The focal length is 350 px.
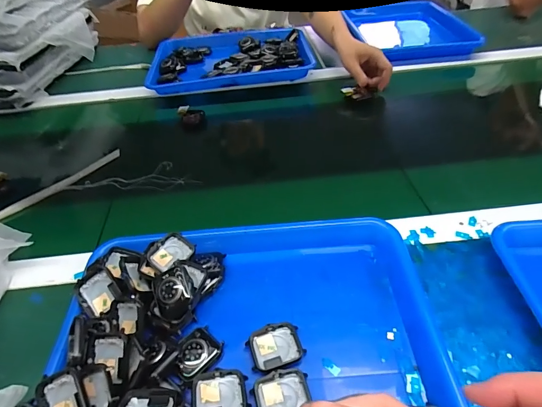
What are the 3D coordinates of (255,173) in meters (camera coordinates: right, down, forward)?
(-0.056, -0.106, 1.236)

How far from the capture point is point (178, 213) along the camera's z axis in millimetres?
639

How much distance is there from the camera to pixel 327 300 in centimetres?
35.3

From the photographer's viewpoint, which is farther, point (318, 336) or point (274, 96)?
point (274, 96)

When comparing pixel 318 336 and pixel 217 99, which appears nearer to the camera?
pixel 318 336

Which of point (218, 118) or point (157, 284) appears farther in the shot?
point (218, 118)

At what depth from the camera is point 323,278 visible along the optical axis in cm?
36.9

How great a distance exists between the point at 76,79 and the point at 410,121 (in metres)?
1.138

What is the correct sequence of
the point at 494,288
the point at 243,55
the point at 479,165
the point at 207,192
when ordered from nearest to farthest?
1. the point at 494,288
2. the point at 479,165
3. the point at 207,192
4. the point at 243,55

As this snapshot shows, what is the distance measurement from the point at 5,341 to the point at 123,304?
0.430ft

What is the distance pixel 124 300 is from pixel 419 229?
32.7cm

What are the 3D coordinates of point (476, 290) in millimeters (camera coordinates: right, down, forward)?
(208, 88, 355)

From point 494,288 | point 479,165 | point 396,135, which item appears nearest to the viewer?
point 494,288

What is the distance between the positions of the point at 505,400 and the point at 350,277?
0.199 m

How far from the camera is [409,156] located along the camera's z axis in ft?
4.614

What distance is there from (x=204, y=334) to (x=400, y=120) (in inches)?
50.19

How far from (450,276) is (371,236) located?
89mm

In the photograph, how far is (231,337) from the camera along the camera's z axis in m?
0.330

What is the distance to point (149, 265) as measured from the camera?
36.1 centimetres

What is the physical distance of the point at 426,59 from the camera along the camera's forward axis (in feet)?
2.603

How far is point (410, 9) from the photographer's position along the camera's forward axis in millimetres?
894

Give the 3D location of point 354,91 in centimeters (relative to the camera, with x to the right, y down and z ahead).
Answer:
(15.0, -20.1, 63.3)

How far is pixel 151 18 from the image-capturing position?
816mm
